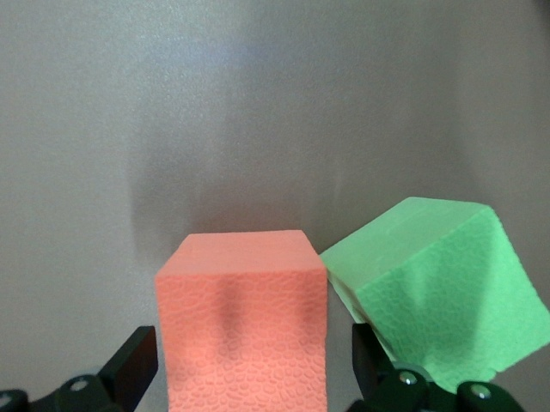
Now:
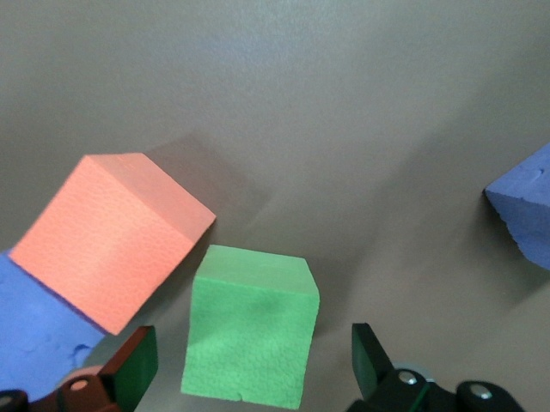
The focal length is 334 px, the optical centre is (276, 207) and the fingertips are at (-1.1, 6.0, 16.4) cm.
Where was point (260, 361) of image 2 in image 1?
[493, 321]
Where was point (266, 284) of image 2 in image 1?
[424, 240]
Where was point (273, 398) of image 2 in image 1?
[527, 344]
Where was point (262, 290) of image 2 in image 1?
[431, 247]
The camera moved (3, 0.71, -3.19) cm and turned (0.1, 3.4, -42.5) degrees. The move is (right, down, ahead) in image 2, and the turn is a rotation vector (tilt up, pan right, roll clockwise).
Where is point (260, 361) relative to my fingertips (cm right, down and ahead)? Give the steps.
Same point in image 1: (493, 321)
Lens distortion: small
Corrected for the turn = (493, 321) rotated by (-0.1, -3.4, 42.5) degrees = (339, 426)
Shift in x = 339 - 260 = 79 px
Pixels from centre = 339 - 276 = 63 px
Depth = (focal length * move right - pixels from centre * move ahead) / shift = (334 * 3 - 63 * (-3.19)) / 79 = (1002 - (-200.97)) / 79 = 1202.97 / 79 = 15.2 cm
Right of the camera = (x - centre x) * depth / focal length = (260 - 276) * 15.2 / 334 = -0.7 cm
Down from the camera = (y - centre y) * depth / focal length = (361 - 207) * 15.2 / 334 = 7.0 cm
Offset = (right, down, depth) - fingertips = (-0.7, 7.0, 15.2) - (-1.1, 6.0, 16.4) = (0.4, 1.0, -1.2) cm
Between the fingers? yes
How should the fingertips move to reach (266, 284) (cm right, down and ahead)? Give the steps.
Same point in image 1: (424, 240)
Lens distortion: small
Corrected for the turn = (424, 240) rotated by (-0.1, -3.4, 42.5) degrees = (343, 322)
Shift in x = 343 - 266 = 77 px
Pixels from centre = 343 - 276 = 67 px
Depth = (focal length * move right - pixels from centre * move ahead) / shift = (334 * 3 - 67 * (-3.19)) / 77 = (1002 - (-213.73)) / 77 = 1215.73 / 77 = 15.8 cm
Right of the camera = (x - centre x) * depth / focal length = (266 - 276) * 15.8 / 334 = -0.5 cm
Down from the camera = (y - centre y) * depth / focal length = (284 - 207) * 15.8 / 334 = 3.6 cm
Offset = (right, down, depth) - fingertips = (-0.5, 3.6, 15.8) - (-1.1, 6.0, 16.4) = (0.6, -2.4, -0.6) cm
Between the fingers? no
